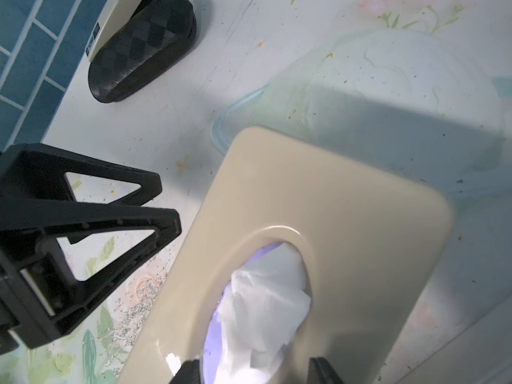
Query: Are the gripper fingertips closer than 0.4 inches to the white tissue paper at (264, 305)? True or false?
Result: false
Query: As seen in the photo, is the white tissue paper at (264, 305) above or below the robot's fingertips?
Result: above
